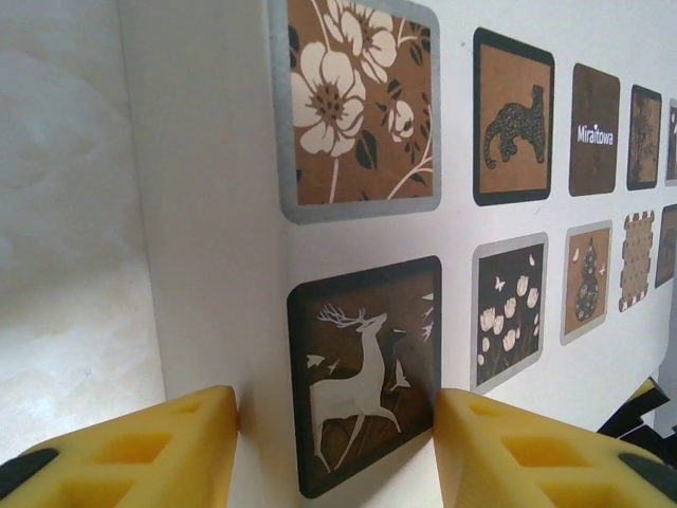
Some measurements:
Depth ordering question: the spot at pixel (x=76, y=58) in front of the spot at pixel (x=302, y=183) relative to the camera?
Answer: No.
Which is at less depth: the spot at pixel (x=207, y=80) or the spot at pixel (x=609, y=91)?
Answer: spot at pixel (x=207, y=80)
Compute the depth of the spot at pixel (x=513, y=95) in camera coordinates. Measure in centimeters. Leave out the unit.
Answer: 10.4
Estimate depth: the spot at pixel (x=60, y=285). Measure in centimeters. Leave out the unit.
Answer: 11.7
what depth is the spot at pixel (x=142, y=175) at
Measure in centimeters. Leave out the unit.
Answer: 12.2
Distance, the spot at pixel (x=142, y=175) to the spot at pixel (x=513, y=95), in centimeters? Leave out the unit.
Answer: 10.4
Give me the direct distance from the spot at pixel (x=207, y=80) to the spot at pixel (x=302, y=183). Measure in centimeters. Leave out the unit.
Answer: 3.1
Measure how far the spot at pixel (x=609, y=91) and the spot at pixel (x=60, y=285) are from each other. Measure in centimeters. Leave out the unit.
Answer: 18.4
